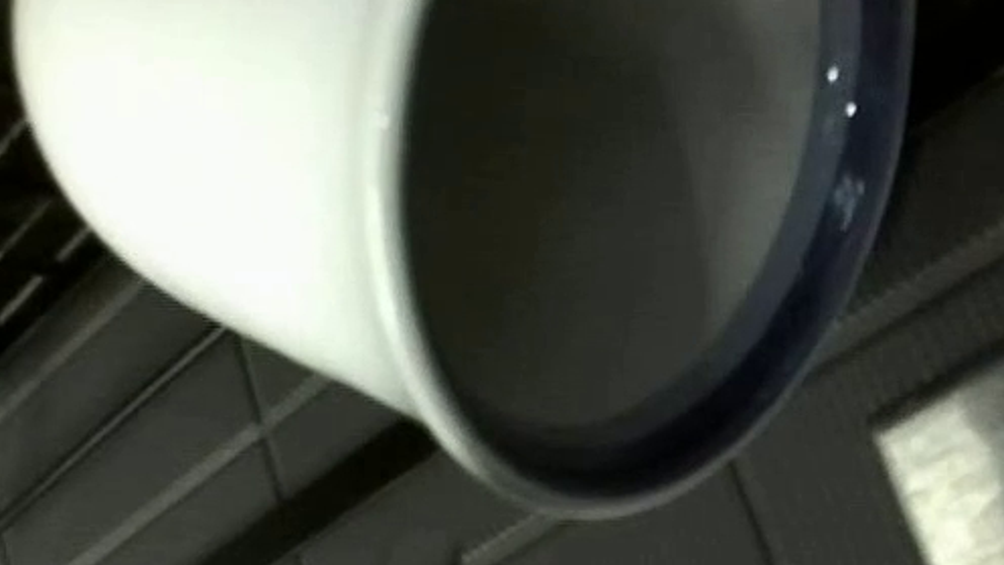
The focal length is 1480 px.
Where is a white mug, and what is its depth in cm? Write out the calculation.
Position in the image: (551, 112)
Edges: (27, 107), (903, 107)
Size in the image = 903 - 27 = 876 px
Physical size: about 11.2 cm
Depth = focal length * physical size / size in the image = 1480 * 11.2 / 876 = 18.9 cm
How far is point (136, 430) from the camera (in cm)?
32.6
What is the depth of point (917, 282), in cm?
20.3
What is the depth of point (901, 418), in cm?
20.1
